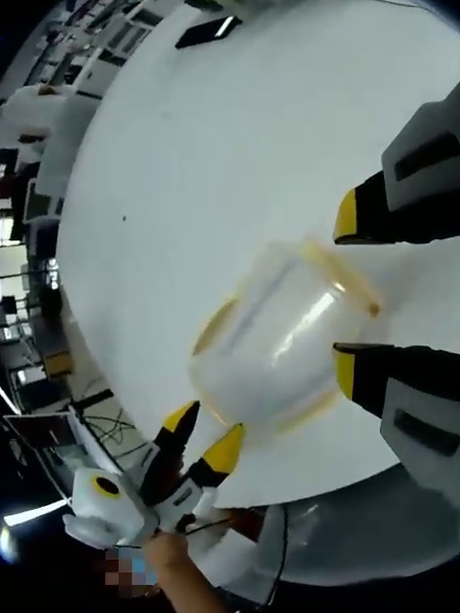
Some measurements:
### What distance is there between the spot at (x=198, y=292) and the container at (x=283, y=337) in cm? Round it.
My estimate is 12 centimetres.

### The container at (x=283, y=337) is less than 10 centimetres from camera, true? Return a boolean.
False

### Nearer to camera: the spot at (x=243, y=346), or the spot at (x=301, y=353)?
the spot at (x=301, y=353)

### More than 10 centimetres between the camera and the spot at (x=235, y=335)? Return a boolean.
True

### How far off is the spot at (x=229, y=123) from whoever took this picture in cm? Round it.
Somewhere near 20 centimetres.

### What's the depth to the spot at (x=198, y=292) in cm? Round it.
Somewhere near 28 centimetres.

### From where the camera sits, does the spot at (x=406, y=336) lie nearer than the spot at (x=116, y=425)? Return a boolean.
True

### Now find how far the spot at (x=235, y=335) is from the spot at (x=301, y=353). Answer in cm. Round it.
Just about 8 centimetres.

